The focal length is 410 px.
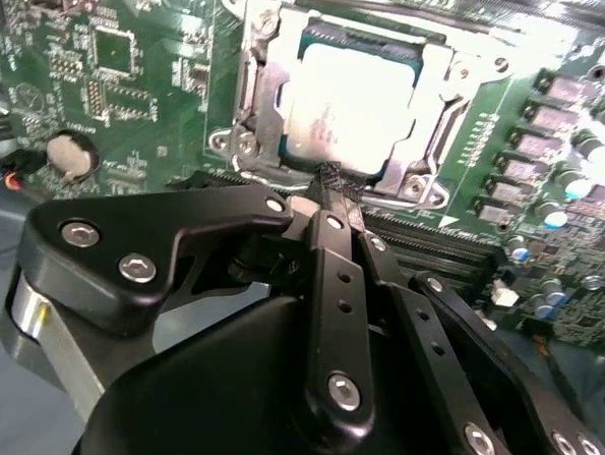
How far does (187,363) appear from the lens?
0.064 m

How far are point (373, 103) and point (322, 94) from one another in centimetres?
1.8

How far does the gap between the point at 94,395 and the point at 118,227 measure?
3.0 cm

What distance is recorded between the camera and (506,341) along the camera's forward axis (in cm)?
20.2

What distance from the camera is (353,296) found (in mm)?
87

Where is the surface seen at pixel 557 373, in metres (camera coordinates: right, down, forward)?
(0.115, 0.066, 0.182)

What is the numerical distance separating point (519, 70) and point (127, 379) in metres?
0.148

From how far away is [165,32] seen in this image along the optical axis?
0.146 metres

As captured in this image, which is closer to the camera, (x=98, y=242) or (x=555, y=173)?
(x=98, y=242)

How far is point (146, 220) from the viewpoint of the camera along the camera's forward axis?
0.272 feet

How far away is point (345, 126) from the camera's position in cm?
14.9

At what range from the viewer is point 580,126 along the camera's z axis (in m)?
0.145

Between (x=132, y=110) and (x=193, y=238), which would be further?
(x=132, y=110)

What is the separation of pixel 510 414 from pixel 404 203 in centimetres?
9.9

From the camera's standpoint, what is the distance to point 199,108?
161mm

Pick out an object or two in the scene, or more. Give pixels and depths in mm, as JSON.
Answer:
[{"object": "circuit board", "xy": [128, 61], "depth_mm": 154}, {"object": "chip", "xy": [351, 104], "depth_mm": 144}, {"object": "cover", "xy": [258, 78], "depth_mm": 146}, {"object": "socket", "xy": [229, 141], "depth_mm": 167}]

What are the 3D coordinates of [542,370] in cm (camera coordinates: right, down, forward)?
(11.3, 6.7, 18.9)

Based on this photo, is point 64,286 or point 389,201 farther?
point 389,201
